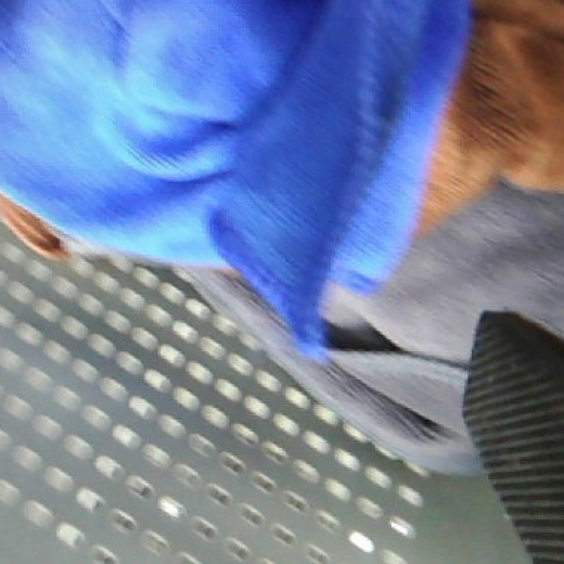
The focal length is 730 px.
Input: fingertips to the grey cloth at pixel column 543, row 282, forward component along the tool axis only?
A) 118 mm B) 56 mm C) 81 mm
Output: B)
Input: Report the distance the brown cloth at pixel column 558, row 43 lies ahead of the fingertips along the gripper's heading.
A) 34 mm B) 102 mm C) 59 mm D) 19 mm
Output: C)
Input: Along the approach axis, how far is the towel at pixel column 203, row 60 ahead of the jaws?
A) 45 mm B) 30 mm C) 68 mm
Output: C)
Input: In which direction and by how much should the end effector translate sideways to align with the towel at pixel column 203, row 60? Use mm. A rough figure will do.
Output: Right 6 mm.
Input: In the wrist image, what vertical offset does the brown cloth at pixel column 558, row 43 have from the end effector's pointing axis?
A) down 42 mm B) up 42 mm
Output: B)
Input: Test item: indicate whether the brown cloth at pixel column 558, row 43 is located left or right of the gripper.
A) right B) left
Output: A)
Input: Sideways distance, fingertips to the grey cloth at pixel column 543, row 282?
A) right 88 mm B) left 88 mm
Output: A)
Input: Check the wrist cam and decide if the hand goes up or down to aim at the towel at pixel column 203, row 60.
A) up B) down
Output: A)
